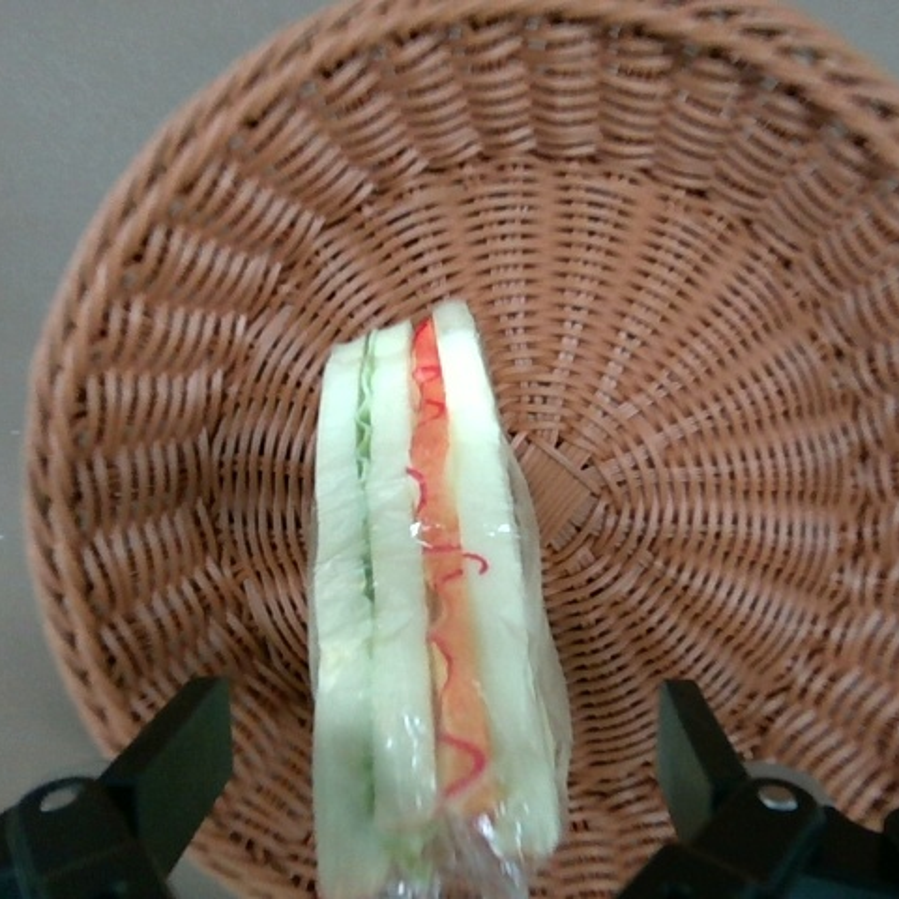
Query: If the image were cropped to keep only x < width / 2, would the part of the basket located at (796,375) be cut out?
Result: Yes.
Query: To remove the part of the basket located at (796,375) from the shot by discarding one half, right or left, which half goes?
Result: Right.
